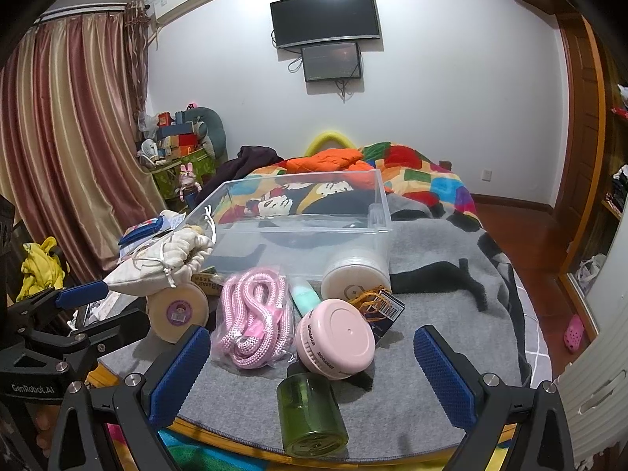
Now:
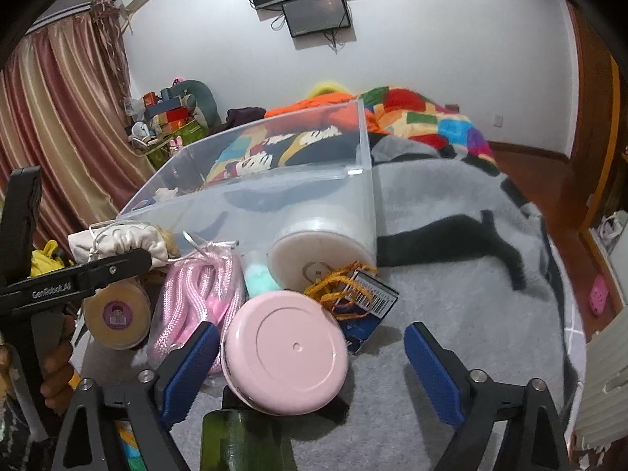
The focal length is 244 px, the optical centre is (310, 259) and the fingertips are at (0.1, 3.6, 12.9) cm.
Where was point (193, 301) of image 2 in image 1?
[257, 307]
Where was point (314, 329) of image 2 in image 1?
[357, 323]
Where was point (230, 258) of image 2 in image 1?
[282, 279]
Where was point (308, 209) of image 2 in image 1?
[351, 251]
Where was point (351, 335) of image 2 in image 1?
[374, 332]
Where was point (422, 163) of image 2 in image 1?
[418, 222]
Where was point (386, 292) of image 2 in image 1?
[398, 304]
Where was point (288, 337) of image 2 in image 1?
[344, 326]
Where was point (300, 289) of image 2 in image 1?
[346, 300]
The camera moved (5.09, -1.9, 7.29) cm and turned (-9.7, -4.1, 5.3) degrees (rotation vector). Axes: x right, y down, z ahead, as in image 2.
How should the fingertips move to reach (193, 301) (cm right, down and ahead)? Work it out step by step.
In image 1: (257, 307)
Lens distortion: too large to triangulate
Estimated depth: about 15.7 cm
Right of the camera: about -8.2 cm
Down from the camera: about 3.0 cm
From the fingertips = (right, down, depth) - fingertips = (-8.2, 3.0, 15.7) - (0.1, 3.6, 12.9) = (-8.3, -0.6, 2.8) cm
Would closing now pinch that exact spot? no
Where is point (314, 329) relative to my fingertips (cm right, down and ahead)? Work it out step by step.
In image 1: (357, 323)
Lens distortion: small
With the camera's turn undone = (357, 323) rotated by (9.7, 4.1, -5.3) degrees = (378, 276)
Parallax in x = 378 - 314 = 64 px
Pixels from centre = 378 - 310 = 68 px
Depth = (focal length * move right - pixels from centre * move ahead) / parallax = (244 * 5.09 - 68 * 7.29) / 64 = (1241.96 - 495.72) / 64 = 746.24 / 64 = 11.7 cm
Right of the camera = (x - centre x) * depth / focal length = (314 - 310) * 11.7 / 244 = 0.2 cm
Down from the camera = (y - centre y) * depth / focal length = (329 - 259) * 11.7 / 244 = 3.4 cm
From the fingertips = (right, down, depth) - fingertips = (0.2, 3.4, 11.7) - (0.1, 3.6, 12.9) = (0.1, -0.2, -1.2) cm
Would closing now pinch that exact spot? yes
